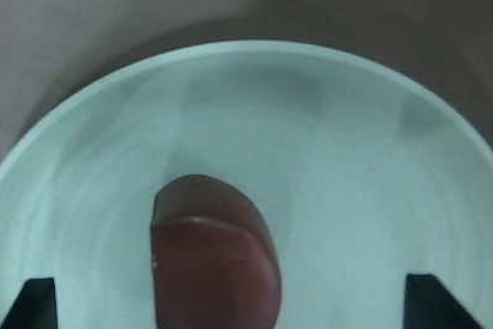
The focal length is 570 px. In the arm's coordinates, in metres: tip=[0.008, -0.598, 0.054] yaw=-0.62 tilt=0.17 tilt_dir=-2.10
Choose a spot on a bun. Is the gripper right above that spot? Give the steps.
Bun: at (215, 274)
Spot straight below the gripper: (221, 259)
Gap right in the image ≈ -0.002 m
Gap up in the image ≈ -0.005 m
Image right, in the arm's axes = (cos(yaw), sin(yaw)) = (cos(-0.62), sin(-0.62)) = (0.814, -0.581)
Image up, in the arm's axes = (-sin(yaw), cos(yaw)) = (0.581, 0.814)
Move = gap right · image right + gap up · image up = -0.002 · (0.814, -0.581) + (-0.005) · (0.581, 0.814) = (-0.005, -0.003) m
Goal = tip + move = (0.008, -0.598) + (-0.005, -0.003) = (0.003, -0.601) m
Length of the move = √((-0.005)² + (-0.003)²) = 0.006 m
Lined up (within 0.02 m)? 0.006 < 0.02, so yes
